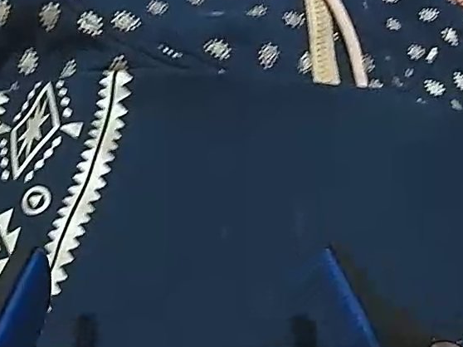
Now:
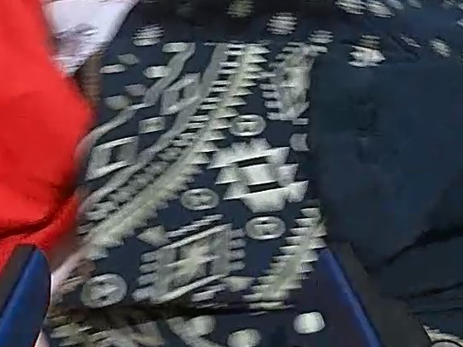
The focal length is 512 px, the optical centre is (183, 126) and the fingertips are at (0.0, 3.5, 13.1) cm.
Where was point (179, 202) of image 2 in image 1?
out of view
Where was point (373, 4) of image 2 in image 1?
[120, 18]
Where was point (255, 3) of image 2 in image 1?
out of view
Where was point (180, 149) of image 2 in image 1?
out of view
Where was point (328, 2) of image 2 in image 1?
[69, 28]
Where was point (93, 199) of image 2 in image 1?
out of view
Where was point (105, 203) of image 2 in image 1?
out of view
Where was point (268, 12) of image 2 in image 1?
[17, 51]
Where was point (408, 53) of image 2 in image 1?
[170, 66]
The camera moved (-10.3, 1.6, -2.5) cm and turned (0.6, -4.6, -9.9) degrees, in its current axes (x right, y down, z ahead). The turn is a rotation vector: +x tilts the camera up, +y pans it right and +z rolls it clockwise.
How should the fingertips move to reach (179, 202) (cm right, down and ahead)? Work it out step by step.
Match in image 1: out of view, so can't triangulate
Depth ≈ 20.5 cm
Right of the camera = (x − centre x) × depth ÷ focal length = (179 − 183) × 20.5 ÷ 512 = -0.2 cm
Down from the camera = (y − centre y) × depth ÷ focal length = (202 − 126) × 20.5 ÷ 512 = 3.0 cm
Offset = (right, down, depth) − fingertips = (-0.2, 3.0, 20.5) − (0.0, 3.5, 13.1) = (-0.2, -0.5, 7.4) cm
Is that point where the fingertips would close? no
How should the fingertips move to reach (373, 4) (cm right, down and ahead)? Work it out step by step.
Match in image 1: (120, 18)
Lens distortion: too large to triangulate
Depth ≈ 25.4 cm
Right of the camera ≈ 10.1 cm
Down from the camera ≈ -6.5 cm
Offset = (right, down, depth) − fingertips = (10.1, -6.5, 25.4) − (0.0, 3.5, 13.1) = (10.1, -10.0, 12.3) cm
Is that point where the fingertips would close? no
